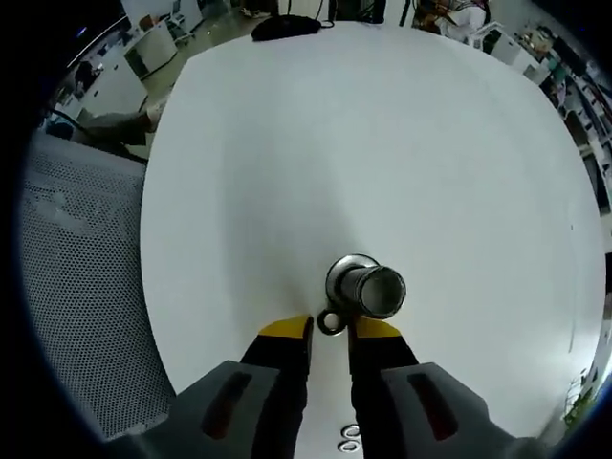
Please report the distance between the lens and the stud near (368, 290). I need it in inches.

2.5in or so.

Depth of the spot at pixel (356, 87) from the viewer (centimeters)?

Depth: 17.3cm.

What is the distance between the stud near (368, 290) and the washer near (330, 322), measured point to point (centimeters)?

~7.2cm

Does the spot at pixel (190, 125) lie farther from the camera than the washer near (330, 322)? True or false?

true

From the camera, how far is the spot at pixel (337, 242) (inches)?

5.4in, roughly.

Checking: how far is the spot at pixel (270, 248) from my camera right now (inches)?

Its depth is about 5.3in.

